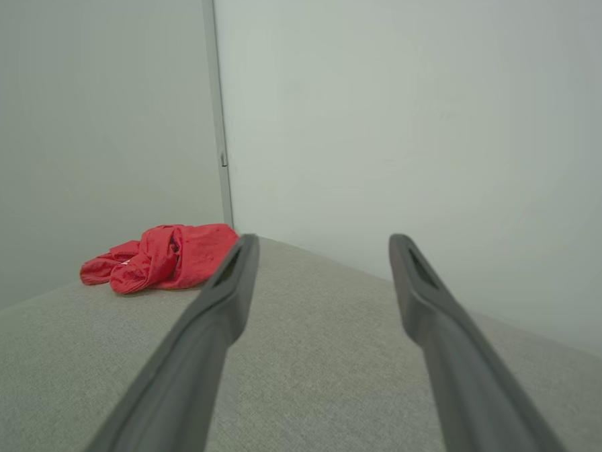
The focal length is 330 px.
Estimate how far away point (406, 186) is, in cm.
64.9
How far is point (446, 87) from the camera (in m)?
0.56
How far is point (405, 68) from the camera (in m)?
0.60
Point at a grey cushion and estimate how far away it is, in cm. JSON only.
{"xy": [325, 404], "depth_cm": 28.6}
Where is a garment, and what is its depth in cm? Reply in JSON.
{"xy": [170, 261], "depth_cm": 46.6}
